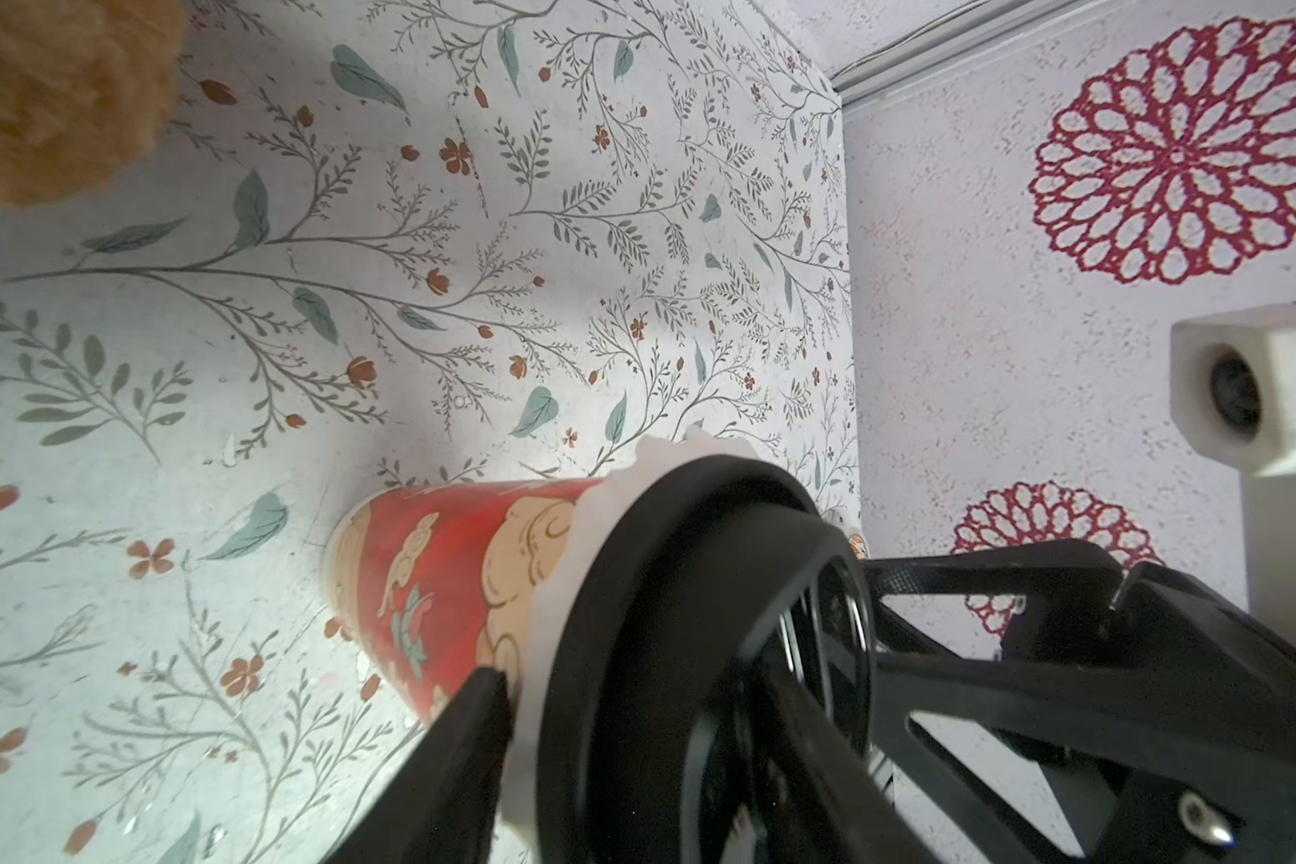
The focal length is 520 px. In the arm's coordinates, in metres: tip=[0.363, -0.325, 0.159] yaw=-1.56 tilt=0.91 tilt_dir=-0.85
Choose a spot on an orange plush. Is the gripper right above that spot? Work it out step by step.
Orange plush: at (55, 14)
Going straight down, the gripper lands at: (640, 691)
Error right in the image ≈ -0.086 m
Error up in the image ≈ 0.130 m
Image right, in the arm's axes = (cos(yaw), sin(yaw)) = (cos(-1.56), sin(-1.56)) = (0.011, -1.000)
Image up, in the arm's axes = (-sin(yaw), cos(yaw)) = (1.000, 0.011)
Move = error right * image right + error up * image up = -0.086 * (0.011, -1.000) + 0.130 * (1.000, 0.011) = (0.129, 0.087) m
Target = tip + move = (0.363, -0.325) + (0.129, 0.087) = (0.492, -0.238) m
Distance to move = sqrt(0.129^2 + 0.087^2) = 0.156 m
Lined up (within 0.02 m)? 0.156 >= 0.02, so no
